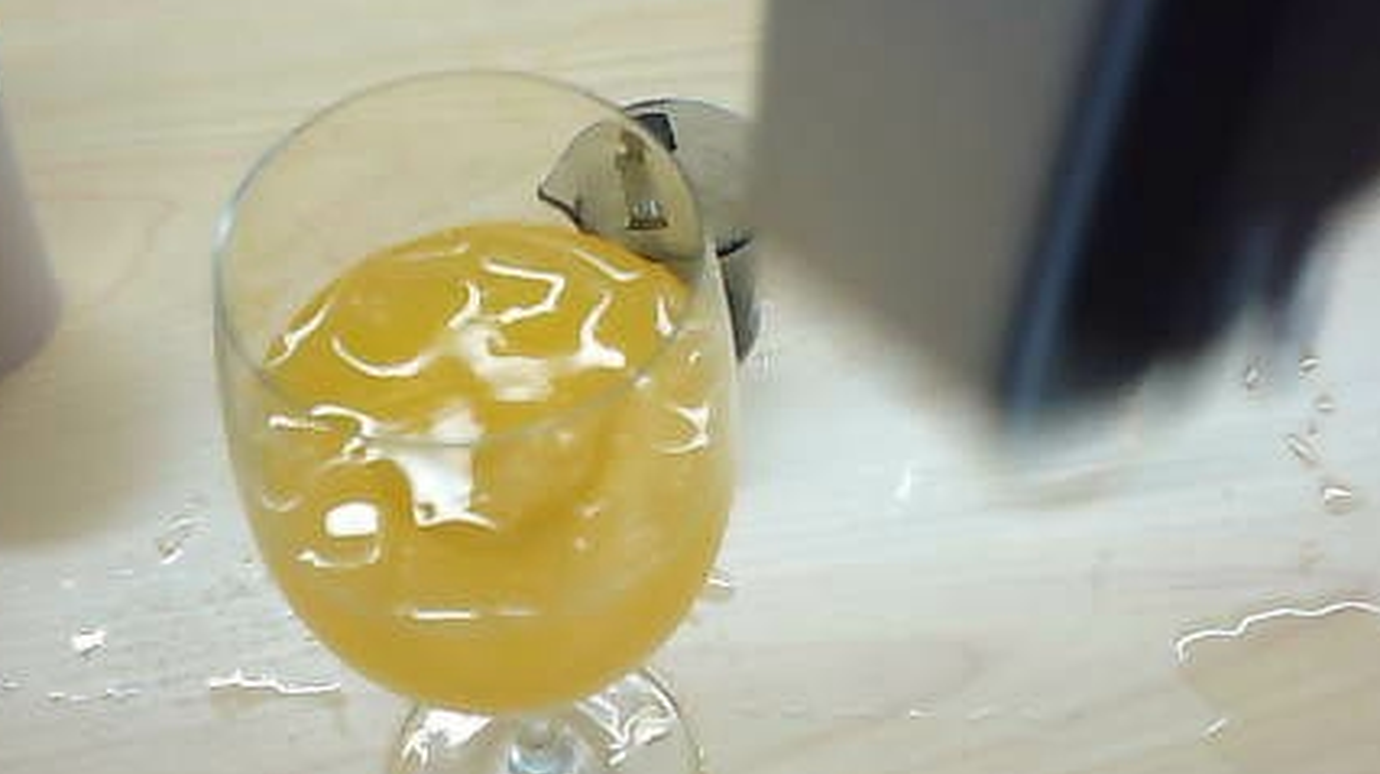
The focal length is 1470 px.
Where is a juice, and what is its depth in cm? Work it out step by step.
Pixel: (490, 461)
Endpoints: (241, 467), (730, 467)
Span in the image = 730 − 241 = 489 px
Physical span ≈ 7.3 cm
Depth = focal length × physical span ÷ span in the image = 1470 × 7.3 ÷ 489 = 21.9 cm
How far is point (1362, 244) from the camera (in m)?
0.444
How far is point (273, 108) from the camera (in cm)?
48.8
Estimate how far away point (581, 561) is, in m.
0.205
